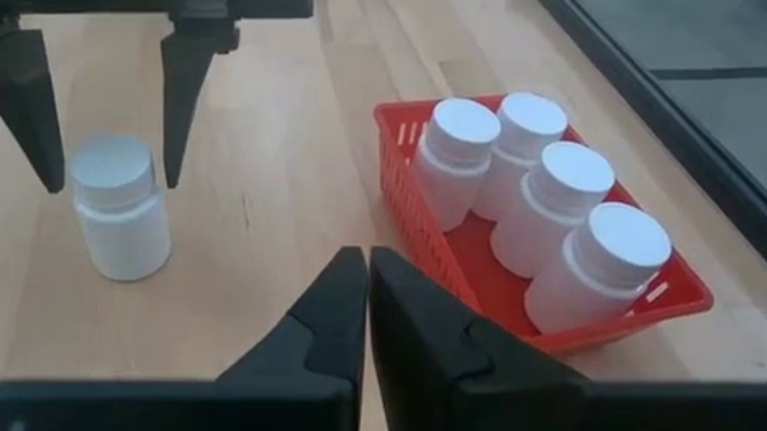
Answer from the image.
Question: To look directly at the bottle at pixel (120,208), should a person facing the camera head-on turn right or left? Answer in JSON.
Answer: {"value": "right"}

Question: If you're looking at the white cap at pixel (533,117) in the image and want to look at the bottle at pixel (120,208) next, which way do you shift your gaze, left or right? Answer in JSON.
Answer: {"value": "left"}

